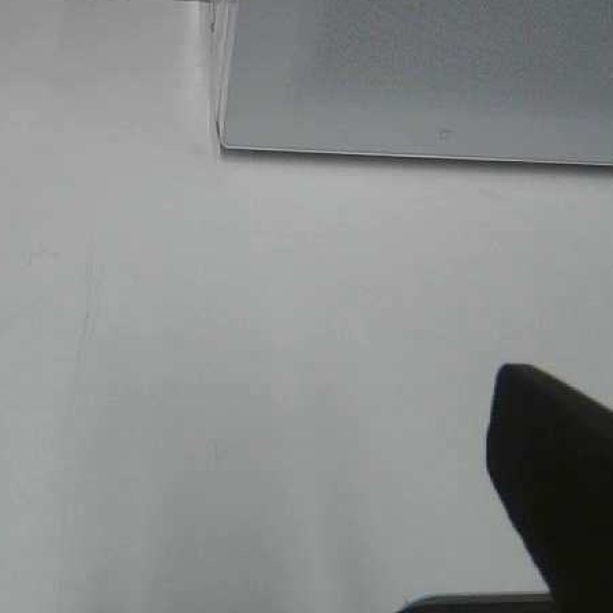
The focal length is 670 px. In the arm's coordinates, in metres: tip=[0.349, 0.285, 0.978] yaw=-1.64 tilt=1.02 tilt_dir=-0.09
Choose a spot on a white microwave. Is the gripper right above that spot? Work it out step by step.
White microwave: pixel (488, 59)
Spot straight below the gripper: below the image
Error right in the image ≈ 0.195 m
Error up in the image ≈ 0.354 m
Image right, in the arm's axes = (cos(yaw), sin(yaw)) = (cos(-1.64), sin(-1.64)) = (-0.069, -0.998)
Image up, in the arm's axes = (-sin(yaw), cos(yaw)) = (0.998, -0.069)
Move = error right · image right + error up · image up = 0.195 · (-0.069, -0.998) + 0.354 · (0.998, -0.069) = (0.340, -0.219) m
Goal = tip + move = (0.349, 0.285) + (0.340, -0.219) = (0.689, 0.066) m
Distance to move = √(0.340² + (-0.219)²) = 0.404 m
Lined up (within 0.02 m)? 0.404 ≥ 0.02, so no
